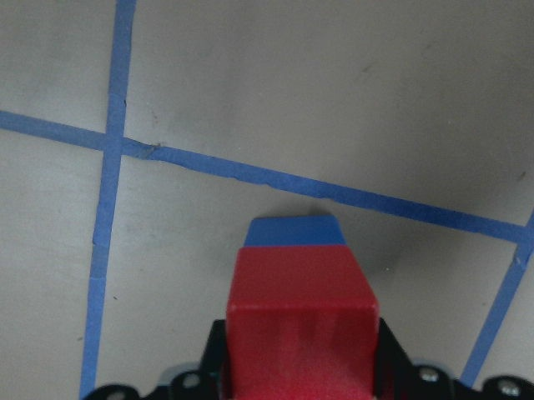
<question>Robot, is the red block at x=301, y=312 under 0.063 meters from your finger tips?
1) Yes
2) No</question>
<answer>1) Yes</answer>
